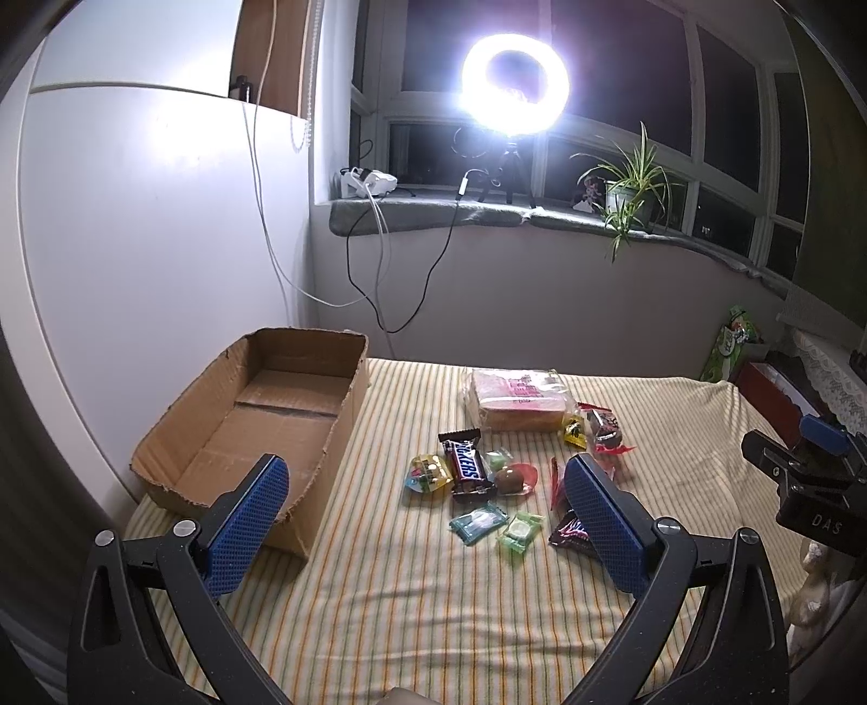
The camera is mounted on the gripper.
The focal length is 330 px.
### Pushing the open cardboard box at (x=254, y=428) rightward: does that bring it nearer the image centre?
yes

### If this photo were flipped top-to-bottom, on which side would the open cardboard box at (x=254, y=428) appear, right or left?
left

